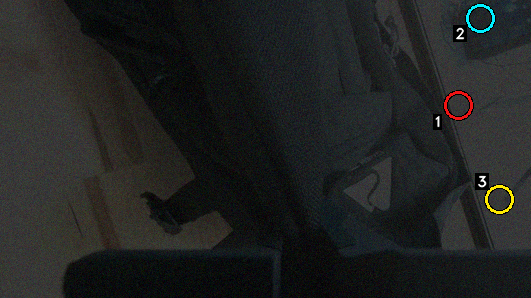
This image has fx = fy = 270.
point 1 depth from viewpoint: 8 feet
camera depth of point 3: 8 feet
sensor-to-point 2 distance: 8 feet
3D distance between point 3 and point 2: 6 feet
